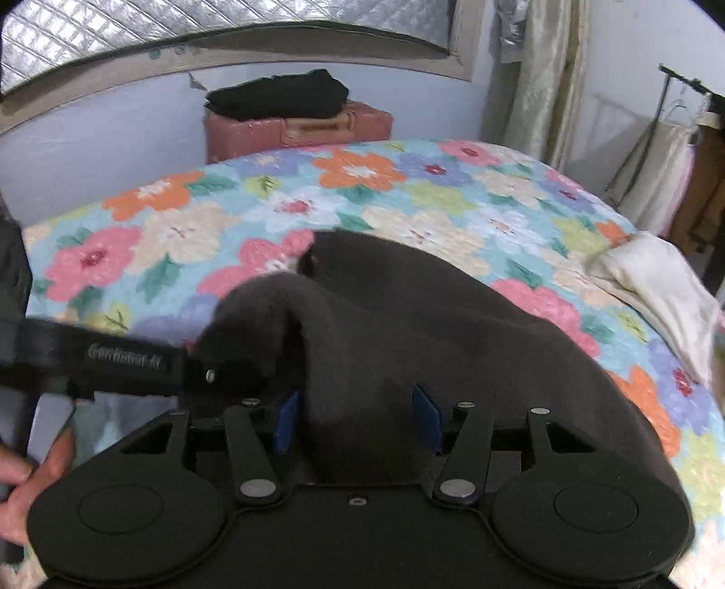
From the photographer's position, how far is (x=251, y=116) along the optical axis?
0.60 metres

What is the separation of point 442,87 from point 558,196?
0.75 metres

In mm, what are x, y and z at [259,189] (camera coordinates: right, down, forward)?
(-156, -197, 501)

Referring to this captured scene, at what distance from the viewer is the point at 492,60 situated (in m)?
1.06

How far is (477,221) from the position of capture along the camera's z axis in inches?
19.63

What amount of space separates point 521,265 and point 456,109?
1.08m

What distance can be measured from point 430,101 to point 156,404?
1299 mm

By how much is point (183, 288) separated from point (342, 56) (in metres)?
0.91

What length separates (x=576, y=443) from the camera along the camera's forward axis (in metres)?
0.07

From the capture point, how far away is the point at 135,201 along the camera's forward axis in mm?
469

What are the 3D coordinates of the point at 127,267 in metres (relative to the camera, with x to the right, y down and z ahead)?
(-0.295, -0.060, 0.361)

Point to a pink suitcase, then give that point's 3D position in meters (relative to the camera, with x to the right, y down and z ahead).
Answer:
(295, 128), at (-0.136, -0.399, 0.651)

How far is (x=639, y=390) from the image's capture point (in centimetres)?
28.5

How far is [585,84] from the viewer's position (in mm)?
968

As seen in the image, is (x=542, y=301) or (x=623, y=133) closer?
(x=542, y=301)

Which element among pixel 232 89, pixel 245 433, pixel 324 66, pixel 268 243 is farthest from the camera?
pixel 324 66

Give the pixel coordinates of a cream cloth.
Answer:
(653,276)

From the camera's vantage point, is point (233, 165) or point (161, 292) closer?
point (161, 292)

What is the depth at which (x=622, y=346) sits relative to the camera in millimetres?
332
